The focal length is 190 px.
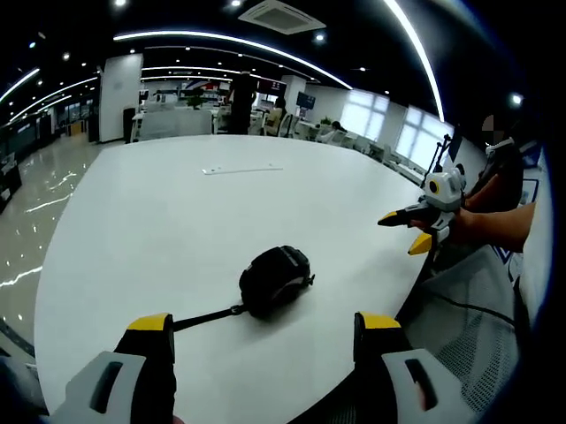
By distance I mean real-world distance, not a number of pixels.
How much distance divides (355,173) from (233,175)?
62.5 centimetres

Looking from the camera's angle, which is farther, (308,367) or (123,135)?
(123,135)

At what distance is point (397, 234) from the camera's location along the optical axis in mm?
452

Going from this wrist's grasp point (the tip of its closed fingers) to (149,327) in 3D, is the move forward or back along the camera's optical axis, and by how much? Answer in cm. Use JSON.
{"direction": "back", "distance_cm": 4.9}

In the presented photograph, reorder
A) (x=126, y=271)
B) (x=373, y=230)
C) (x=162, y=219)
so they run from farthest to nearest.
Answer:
(x=373, y=230)
(x=162, y=219)
(x=126, y=271)

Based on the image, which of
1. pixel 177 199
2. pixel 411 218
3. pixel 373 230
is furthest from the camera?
pixel 373 230

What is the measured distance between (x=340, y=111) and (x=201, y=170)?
263.48 inches

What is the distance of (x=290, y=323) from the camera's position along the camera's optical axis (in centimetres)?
21.6

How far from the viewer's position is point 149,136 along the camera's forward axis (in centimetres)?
90.4

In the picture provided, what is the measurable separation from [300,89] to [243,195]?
24.704 ft

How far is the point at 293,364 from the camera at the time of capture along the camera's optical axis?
171 millimetres

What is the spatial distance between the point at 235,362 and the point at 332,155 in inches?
44.80

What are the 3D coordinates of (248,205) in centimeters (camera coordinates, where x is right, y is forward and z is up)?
(-5.4, 41.8, 4.2)

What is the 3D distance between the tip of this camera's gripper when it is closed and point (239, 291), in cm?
14.2

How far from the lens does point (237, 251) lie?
303 millimetres

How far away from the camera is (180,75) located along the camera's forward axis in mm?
4561

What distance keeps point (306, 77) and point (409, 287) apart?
7.747 meters

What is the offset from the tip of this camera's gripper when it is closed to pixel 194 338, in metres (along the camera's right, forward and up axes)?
(-0.094, 0.059, -0.075)

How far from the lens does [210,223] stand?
0.344 meters

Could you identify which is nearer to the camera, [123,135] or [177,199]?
[177,199]

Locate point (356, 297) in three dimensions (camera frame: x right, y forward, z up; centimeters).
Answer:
(13.6, 26.4, -11.8)

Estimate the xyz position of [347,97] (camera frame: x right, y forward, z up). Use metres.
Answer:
(2.613, 5.049, 4.414)

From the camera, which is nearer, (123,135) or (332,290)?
(332,290)

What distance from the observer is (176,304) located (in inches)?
8.04

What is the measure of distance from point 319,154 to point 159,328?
1.088 m

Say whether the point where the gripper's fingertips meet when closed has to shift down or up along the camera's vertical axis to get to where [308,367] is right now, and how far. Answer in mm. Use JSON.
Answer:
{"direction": "down", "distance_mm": 109}

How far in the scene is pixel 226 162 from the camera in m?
0.611
